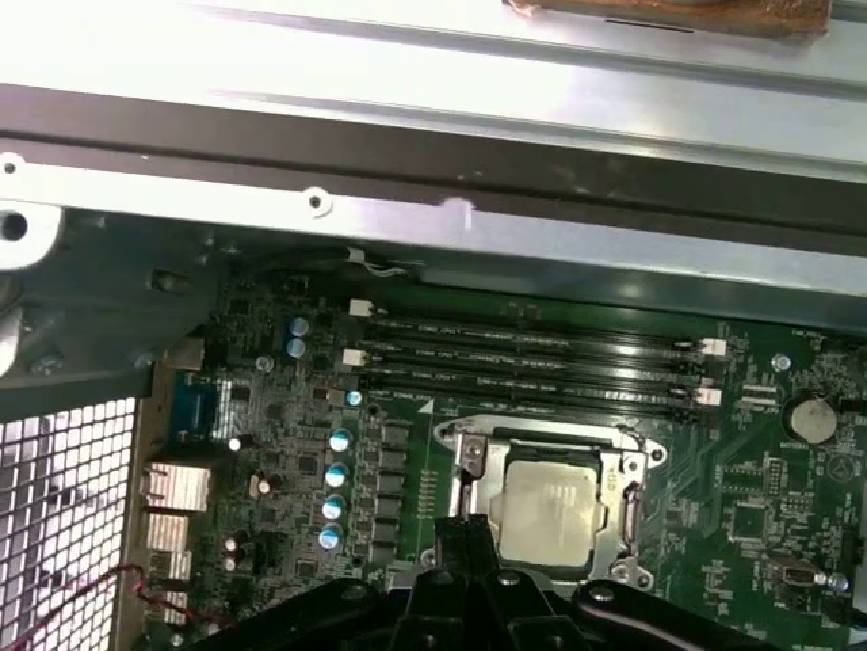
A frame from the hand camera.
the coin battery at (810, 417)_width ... 2.2 centimetres
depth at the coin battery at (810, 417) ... 23.2 centimetres
